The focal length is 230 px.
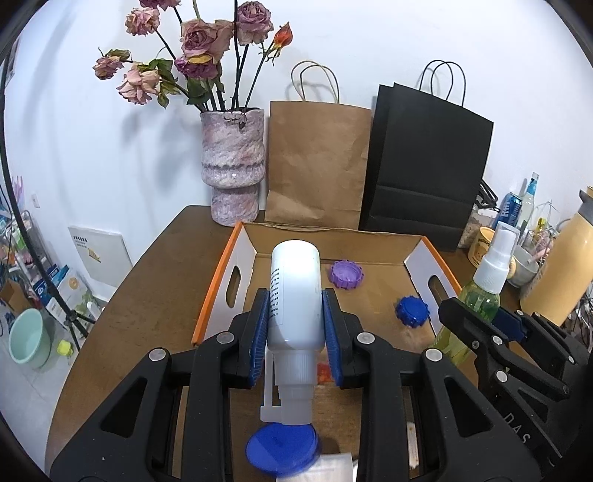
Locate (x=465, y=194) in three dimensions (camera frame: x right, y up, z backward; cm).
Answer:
(36.5, 9.8, -38.6)

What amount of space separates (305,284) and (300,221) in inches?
15.01

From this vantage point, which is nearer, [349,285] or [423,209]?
[349,285]

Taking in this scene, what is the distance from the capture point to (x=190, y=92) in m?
0.310

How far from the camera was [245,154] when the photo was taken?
381mm

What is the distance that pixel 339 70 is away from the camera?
1.218 feet

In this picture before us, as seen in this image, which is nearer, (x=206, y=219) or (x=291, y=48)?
(x=291, y=48)

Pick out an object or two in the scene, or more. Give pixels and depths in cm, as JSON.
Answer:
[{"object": "purple cap", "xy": [347, 275], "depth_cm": 34.6}, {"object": "blue cap", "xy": [412, 311], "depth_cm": 29.4}, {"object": "white bottle", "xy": [295, 293], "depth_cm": 10.8}, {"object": "cardboard box", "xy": [237, 282], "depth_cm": 30.0}, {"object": "wooden table", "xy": [148, 297], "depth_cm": 29.0}]

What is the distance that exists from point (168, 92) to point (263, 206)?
0.342m

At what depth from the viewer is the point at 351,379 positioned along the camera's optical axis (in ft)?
0.212

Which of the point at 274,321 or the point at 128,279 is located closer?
the point at 274,321

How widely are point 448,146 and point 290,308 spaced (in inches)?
17.22

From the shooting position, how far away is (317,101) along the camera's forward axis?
1.361 ft

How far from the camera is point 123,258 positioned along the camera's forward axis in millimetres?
696

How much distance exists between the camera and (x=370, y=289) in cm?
34.9

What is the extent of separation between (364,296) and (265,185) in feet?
1.078

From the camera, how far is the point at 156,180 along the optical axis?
52.9 centimetres

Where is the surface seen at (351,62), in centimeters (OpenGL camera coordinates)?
(11.5, 36.9, -35.7)
